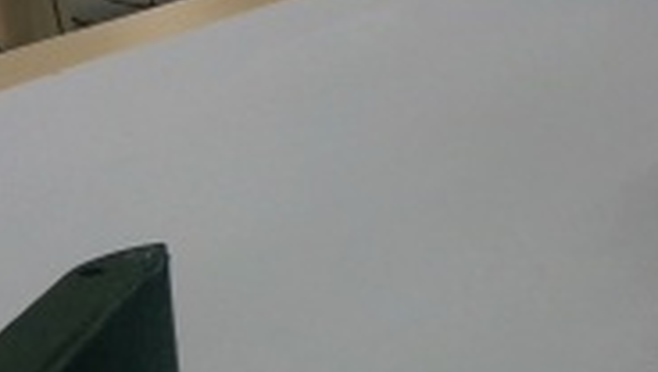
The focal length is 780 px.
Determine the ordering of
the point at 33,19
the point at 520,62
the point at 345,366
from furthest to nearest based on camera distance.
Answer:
the point at 33,19
the point at 520,62
the point at 345,366

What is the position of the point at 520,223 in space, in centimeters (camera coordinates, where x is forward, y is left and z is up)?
(34.1, -8.6, -1.7)

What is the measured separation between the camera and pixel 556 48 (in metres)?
0.50

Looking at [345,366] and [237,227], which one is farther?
[237,227]

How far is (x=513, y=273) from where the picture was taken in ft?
1.03

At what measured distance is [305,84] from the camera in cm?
45.8

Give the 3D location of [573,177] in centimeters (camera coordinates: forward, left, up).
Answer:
(37.1, -12.0, 0.5)

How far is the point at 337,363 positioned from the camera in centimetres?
27.7

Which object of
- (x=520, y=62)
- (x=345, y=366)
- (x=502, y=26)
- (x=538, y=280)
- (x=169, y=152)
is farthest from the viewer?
(x=502, y=26)

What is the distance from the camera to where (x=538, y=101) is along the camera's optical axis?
436 mm

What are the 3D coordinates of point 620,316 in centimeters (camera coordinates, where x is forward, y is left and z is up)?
(29.0, -11.3, -5.1)

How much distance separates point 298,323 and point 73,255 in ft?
0.34

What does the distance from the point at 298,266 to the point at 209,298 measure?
0.04m

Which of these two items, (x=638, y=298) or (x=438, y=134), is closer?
(x=638, y=298)

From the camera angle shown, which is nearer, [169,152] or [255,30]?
[169,152]

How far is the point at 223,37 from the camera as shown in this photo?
51.6 cm

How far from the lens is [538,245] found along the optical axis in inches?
12.92

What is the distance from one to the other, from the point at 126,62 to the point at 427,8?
208 mm

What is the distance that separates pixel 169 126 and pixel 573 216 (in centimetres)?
21.3

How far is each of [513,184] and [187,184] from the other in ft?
0.51

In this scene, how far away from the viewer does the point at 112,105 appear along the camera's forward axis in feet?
1.45

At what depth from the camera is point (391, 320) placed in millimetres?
295

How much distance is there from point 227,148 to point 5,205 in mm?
105
